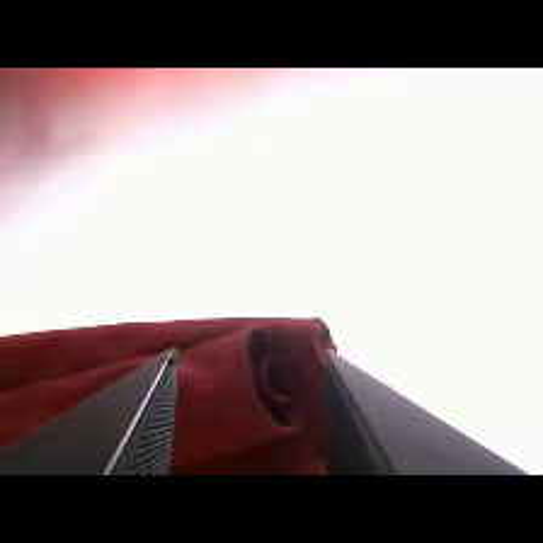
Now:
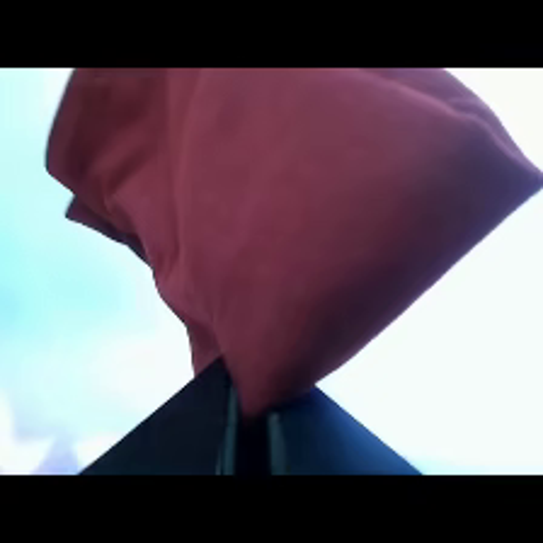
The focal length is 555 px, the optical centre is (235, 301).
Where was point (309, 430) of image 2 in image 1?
on the gripper
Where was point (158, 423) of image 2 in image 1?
on the gripper
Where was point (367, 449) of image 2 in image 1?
on the gripper
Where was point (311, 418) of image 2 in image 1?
on the gripper
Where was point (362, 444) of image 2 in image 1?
on the gripper
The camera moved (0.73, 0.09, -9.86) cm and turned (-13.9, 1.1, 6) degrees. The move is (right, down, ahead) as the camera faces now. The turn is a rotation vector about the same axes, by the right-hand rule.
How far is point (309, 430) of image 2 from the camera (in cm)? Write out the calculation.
Same point in image 1: it moves with the camera, so can't triangulate
Depth ~ 11.3 cm
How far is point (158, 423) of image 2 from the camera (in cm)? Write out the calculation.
Same point in image 1: it moves with the camera, so can't triangulate
Depth ~ 11.8 cm
